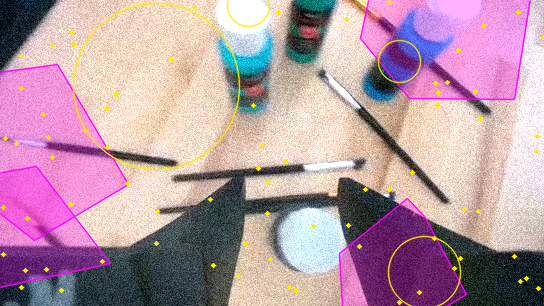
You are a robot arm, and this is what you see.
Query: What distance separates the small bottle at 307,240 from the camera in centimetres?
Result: ~12 cm
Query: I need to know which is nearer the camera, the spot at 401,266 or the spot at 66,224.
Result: the spot at 401,266
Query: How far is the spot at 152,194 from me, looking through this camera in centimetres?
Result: ~22 cm
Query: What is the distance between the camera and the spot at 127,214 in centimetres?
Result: ~21 cm
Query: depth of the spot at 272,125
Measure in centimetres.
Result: ~23 cm
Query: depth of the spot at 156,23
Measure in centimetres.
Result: ~25 cm
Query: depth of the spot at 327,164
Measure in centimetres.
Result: ~22 cm
